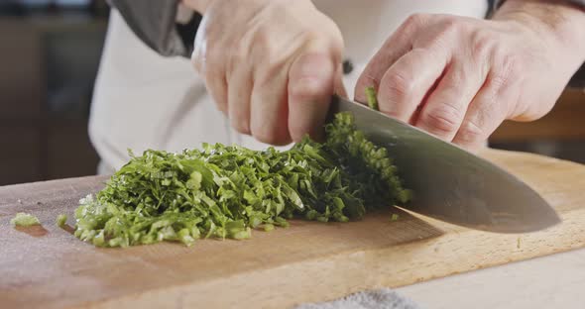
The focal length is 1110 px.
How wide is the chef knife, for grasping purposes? 49mm or so.
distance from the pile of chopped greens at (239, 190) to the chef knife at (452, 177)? It comes to 142mm.
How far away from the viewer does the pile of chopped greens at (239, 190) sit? Roughly 735mm.
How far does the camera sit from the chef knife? 736mm or so.
